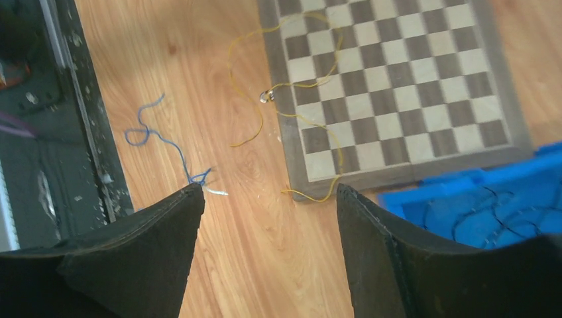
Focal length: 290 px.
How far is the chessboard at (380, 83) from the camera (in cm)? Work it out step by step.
True size ~ 28.8 cm
Opposite edges: (274, 101), (506, 62)
Size in the image = sqrt((506 - 274)**2 + (101 - 62)**2) = 235 px
Distance from the camera = focal length * true size / size in the image = 290 * 28.8 / 235 = 35.5 cm
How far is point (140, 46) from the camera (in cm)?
40.3
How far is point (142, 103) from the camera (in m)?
0.391
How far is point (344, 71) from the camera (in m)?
0.354
